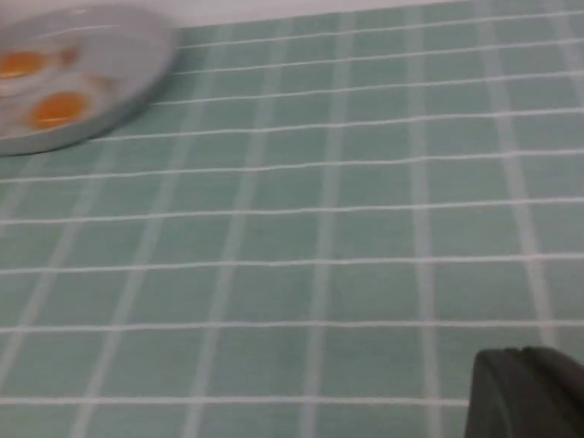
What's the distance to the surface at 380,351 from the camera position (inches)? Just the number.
11.7
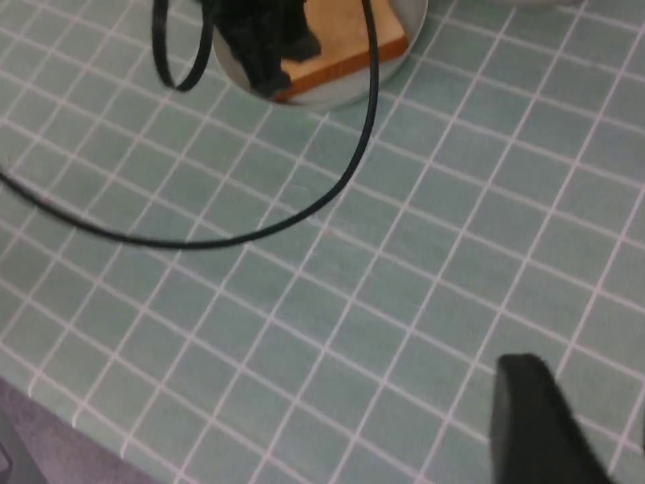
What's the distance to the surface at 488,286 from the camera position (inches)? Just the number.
16.3
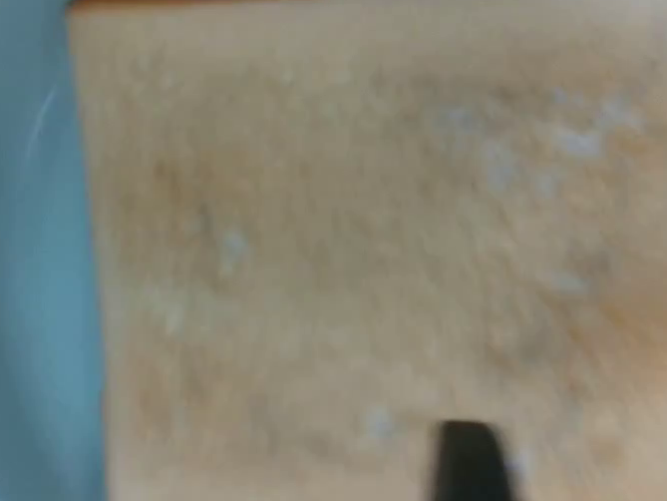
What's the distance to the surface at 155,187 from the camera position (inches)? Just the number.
6.7
